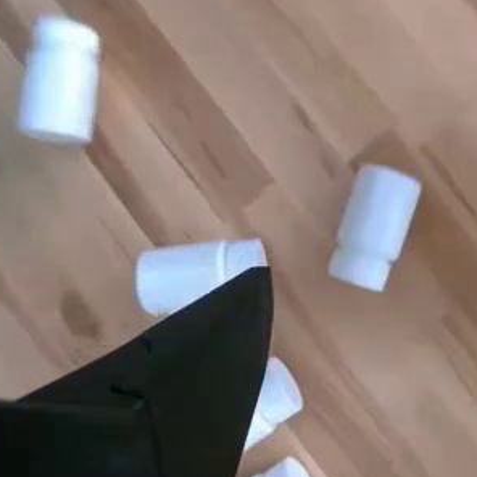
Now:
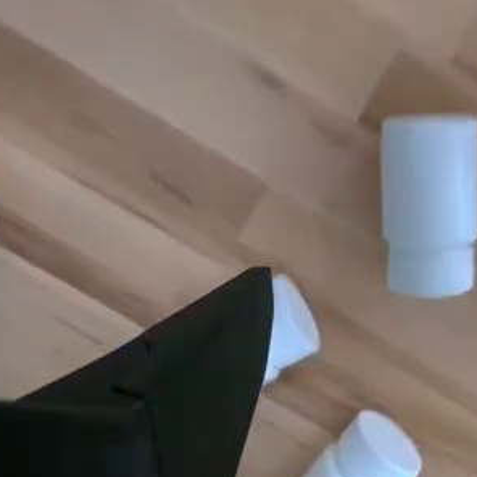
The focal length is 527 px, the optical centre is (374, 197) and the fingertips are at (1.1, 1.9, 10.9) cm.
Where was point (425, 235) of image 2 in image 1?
[362, 240]
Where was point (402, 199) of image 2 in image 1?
[356, 213]
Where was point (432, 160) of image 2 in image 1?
[383, 195]
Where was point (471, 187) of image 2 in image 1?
[403, 224]
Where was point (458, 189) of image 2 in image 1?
[395, 220]
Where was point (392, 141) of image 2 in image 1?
[364, 177]
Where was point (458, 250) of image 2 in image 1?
[381, 261]
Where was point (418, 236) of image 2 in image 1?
[358, 239]
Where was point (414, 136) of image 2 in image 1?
[379, 177]
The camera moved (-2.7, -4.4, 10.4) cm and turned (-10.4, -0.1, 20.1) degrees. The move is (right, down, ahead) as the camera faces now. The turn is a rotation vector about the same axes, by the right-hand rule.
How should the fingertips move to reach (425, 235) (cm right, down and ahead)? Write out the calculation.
Same point in image 1: (362, 240)
Lens distortion: small
Without the rotation = (362, 240) rotated by (10.4, 0.1, -20.1) degrees = (362, 147)
Parallax in y = 147 - 235 = -88 px
Pixels from centre = 147 - 197 = -50 px
Depth = (focal length × move down - pixels from centre × move ahead) / parallax = (527 × (-4.4) - (-50) × 10.4) / (-88) = (-2318.8 - (-520)) / (-88) = -1798.8 / (-88) = 20.4 cm
Right of the camera = (x - centre x) × depth / focal length = (425 - 374) × 20.4 / 527 = 2.0 cm
Down from the camera = (y - centre y) × depth / focal length = (235 - 197) × 20.4 / 527 = 1.5 cm
From the fingertips = (right, down, depth) - fingertips = (2.0, 1.5, 20.4) - (1.1, 1.9, 10.9) = (0.9, -0.4, 9.5) cm
Between the fingers? no
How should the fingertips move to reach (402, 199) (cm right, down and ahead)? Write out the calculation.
Same point in image 1: (356, 213)
Lens distortion: small
Without the rotation = (356, 213) rotated by (10.4, 0.1, -20.1) degrees = (347, 124)
Parallax in y = 124 - 199 = -75 px
Pixels from centre = 124 - 197 = -73 px
Depth = (focal length × move down - pixels from centre × move ahead) / parallax = (527 × (-4.4) - (-73) × 10.4) / (-75) = (-2318.8 - (-759.2)) / (-75) = -1559.6 / (-75) = 20.8 cm
Right of the camera = (x - centre x) × depth / focal length = (402 - 374) × 20.8 / 527 = 1.1 cm
Down from the camera = (y - centre y) × depth / focal length = (199 - 197) × 20.8 / 527 = 0.1 cm
From the fingertips = (right, down, depth) - fingertips = (1.1, 0.1, 20.8) - (1.1, 1.9, 10.9) = (0.0, -1.8, 9.9) cm
Between the fingers? no
